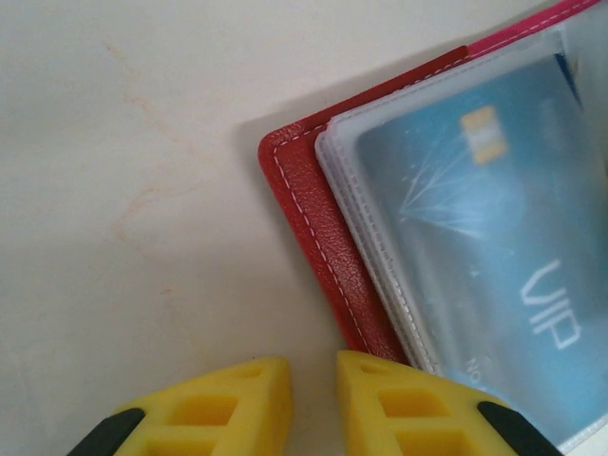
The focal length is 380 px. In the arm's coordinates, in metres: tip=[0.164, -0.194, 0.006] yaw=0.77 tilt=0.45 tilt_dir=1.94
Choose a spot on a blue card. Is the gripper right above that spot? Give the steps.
Blue card: pixel (495, 237)
Going straight down, the gripper lands at: (310, 366)
Error right in the picture ≈ 0.037 m
Error up in the picture ≈ 0.032 m
Picture right, in the arm's axes = (cos(yaw), sin(yaw)) = (cos(0.77), sin(0.77)) = (0.718, 0.696)
Picture up, in the arm's axes = (-sin(yaw), cos(yaw)) = (-0.696, 0.718)
Move = error right × picture right + error up × picture up = 0.037 × (0.718, 0.696) + 0.032 × (-0.696, 0.718) = (0.004, 0.049) m
Target = tip + move = (0.164, -0.194) + (0.004, 0.049) = (0.168, -0.145) m
Distance to move = √(0.004² + 0.049²) = 0.049 m
Lined up (within 0.02 m)? 0.049 ≥ 0.02, so no
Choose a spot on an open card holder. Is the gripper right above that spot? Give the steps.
Open card holder: pixel (318, 237)
Going straight down, the gripper lands at: (310, 366)
Error right in the picture ≈ 0.000 m
Error up in the picture ≈ 0.033 m
Picture right, in the arm's axes = (cos(yaw), sin(yaw)) = (cos(0.77), sin(0.77)) = (0.718, 0.696)
Picture up, in the arm's axes = (-sin(yaw), cos(yaw)) = (-0.696, 0.718)
Move = error right × picture right + error up × picture up = 0.000 × (0.718, 0.696) + 0.033 × (-0.696, 0.718) = (-0.023, 0.024) m
Target = tip + move = (0.164, -0.194) + (-0.023, 0.024) = (0.141, -0.170) m
Distance to move = √((-0.023)² + 0.024²) = 0.033 m
Lined up (within 0.02 m)? 0.033 ≥ 0.02, so no
